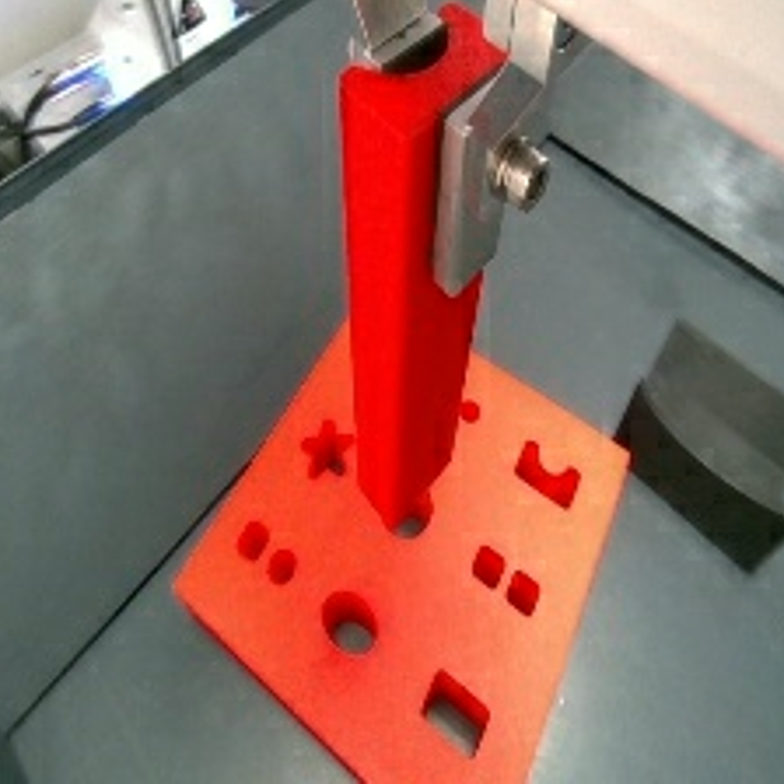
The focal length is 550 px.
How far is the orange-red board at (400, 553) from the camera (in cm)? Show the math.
Physical size ≈ 23.1 cm
Opposite edges: (252, 459), (565, 659)
Size in the image = √((565 − 252)² + (659 − 459)²) = 371 px
Depth = focal length × physical size / size in the image = 550 × 23.1 / 371 = 34.2 cm
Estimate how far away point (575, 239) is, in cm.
56.3
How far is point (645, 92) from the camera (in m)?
0.580
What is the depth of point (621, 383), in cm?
48.2
